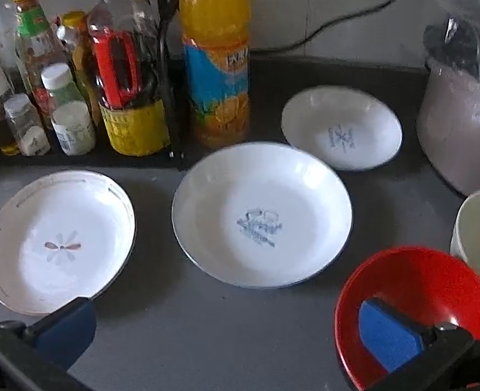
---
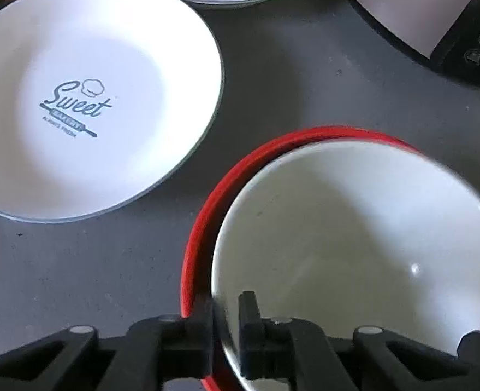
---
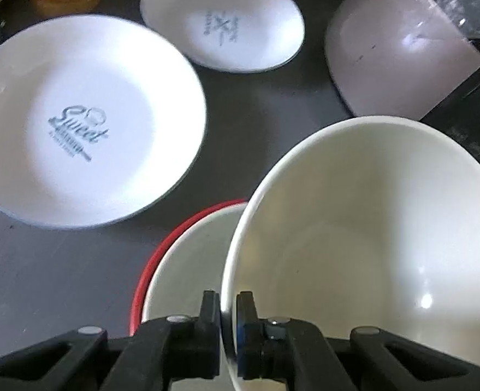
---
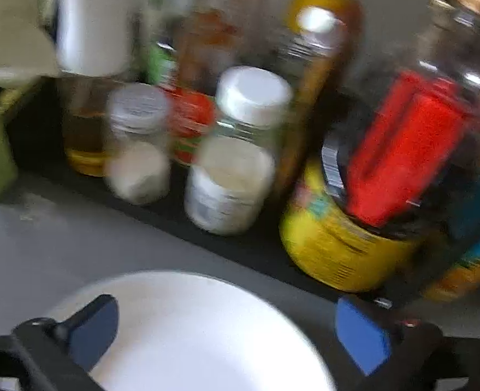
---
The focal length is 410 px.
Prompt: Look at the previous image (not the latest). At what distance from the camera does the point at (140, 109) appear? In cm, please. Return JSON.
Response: {"estimate_cm": 33.4}

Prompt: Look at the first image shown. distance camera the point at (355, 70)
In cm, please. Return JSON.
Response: {"estimate_cm": 62.0}

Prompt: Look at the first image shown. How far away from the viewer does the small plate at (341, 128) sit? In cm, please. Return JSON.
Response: {"estimate_cm": 57.4}

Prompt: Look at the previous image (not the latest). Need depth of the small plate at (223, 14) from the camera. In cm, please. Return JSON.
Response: {"estimate_cm": 41.2}

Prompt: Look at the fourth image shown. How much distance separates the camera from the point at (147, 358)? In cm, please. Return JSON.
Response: {"estimate_cm": 25.0}

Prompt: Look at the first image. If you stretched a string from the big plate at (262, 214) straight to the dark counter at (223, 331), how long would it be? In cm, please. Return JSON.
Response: {"estimate_cm": 15.0}

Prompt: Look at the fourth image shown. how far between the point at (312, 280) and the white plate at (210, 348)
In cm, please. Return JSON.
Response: {"estimate_cm": 9.1}

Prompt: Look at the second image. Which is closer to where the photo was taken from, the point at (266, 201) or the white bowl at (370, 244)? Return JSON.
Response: {"estimate": "point at (266, 201)"}

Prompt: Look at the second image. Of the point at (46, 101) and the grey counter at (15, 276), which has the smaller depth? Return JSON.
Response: {"estimate": "grey counter at (15, 276)"}

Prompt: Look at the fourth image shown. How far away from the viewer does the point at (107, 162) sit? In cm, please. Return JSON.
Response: {"estimate_cm": 30.3}

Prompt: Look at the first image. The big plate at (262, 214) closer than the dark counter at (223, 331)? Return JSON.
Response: {"estimate": false}

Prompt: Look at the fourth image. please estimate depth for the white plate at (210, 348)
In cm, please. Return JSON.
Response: {"estimate_cm": 26.0}

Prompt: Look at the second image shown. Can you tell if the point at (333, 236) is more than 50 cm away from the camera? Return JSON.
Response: {"estimate": false}

